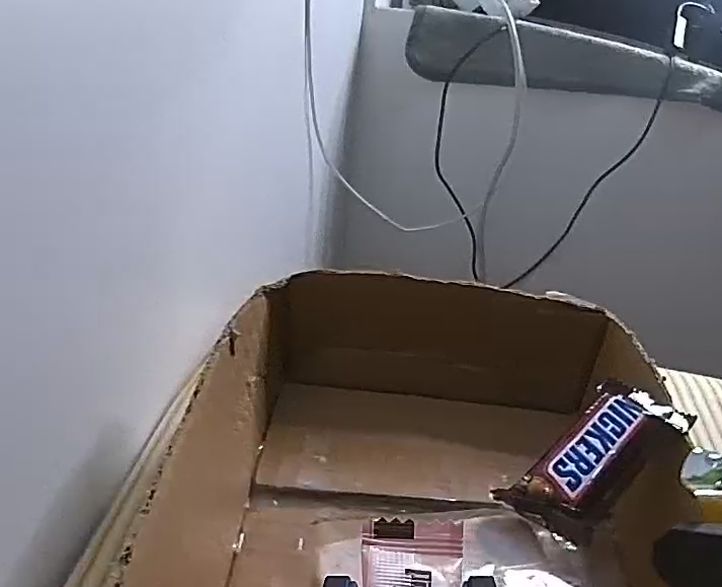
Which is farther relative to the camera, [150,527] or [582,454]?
[582,454]

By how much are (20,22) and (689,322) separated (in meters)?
0.735

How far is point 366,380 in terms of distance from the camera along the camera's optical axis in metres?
0.312

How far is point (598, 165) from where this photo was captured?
639 millimetres

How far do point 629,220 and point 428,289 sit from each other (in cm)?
45.5

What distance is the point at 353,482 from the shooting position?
24.8 centimetres

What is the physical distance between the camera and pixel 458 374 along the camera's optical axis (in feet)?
1.014

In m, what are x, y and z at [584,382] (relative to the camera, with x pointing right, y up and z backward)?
(0.113, -0.043, -0.300)

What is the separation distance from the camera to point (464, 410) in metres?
0.304

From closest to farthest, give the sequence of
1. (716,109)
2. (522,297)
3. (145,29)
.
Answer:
(145,29), (522,297), (716,109)

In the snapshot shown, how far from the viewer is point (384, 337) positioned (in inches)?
12.09

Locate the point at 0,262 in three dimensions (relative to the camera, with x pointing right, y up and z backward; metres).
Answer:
(-0.110, 0.015, -0.169)

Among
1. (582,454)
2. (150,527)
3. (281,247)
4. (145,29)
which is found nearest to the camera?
(150,527)

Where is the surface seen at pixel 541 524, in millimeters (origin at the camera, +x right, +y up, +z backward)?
(60, -76, -191)

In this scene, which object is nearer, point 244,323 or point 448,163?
point 244,323

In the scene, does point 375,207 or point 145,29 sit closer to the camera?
point 145,29

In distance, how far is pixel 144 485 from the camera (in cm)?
25.9

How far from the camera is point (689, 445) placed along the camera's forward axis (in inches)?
7.65

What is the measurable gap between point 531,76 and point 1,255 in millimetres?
570

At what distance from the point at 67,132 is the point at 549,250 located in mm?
584

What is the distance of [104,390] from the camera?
243 millimetres

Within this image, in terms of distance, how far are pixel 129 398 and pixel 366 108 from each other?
47.9 centimetres

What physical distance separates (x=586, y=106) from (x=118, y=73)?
0.526 m
